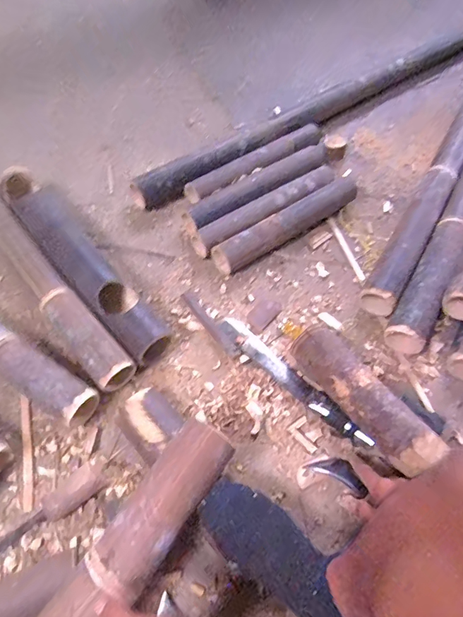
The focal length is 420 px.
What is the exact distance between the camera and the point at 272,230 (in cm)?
84.8

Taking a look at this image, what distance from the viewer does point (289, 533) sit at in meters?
0.540

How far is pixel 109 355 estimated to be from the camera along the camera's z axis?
2.183ft

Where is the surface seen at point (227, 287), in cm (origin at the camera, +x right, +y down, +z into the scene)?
(-0.8, -4.1, 82.0)

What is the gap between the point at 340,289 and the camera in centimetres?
84.4

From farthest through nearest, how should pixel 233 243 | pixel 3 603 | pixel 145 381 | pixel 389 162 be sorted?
pixel 389 162 > pixel 233 243 > pixel 145 381 > pixel 3 603

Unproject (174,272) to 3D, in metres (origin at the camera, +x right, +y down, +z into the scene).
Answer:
(-0.113, -0.071, 0.840)

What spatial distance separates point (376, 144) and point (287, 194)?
37.1 centimetres

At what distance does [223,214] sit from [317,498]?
0.558 meters

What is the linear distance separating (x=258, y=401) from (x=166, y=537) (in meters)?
0.259

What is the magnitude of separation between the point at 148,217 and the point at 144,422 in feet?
1.525

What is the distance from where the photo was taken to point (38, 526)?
58.2cm

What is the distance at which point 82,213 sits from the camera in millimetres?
877

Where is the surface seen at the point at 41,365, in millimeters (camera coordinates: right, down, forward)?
(-286, 85, 633)

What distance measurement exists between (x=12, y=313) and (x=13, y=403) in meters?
0.163

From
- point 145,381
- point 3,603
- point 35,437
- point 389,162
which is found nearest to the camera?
point 3,603

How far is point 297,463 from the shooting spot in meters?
0.654

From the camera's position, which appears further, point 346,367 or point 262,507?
point 346,367

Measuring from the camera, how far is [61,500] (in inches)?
22.54

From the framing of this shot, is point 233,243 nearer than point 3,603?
No

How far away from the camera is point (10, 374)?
24.64 inches

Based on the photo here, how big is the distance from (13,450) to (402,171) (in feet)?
3.331

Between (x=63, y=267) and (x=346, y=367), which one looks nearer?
(x=346, y=367)
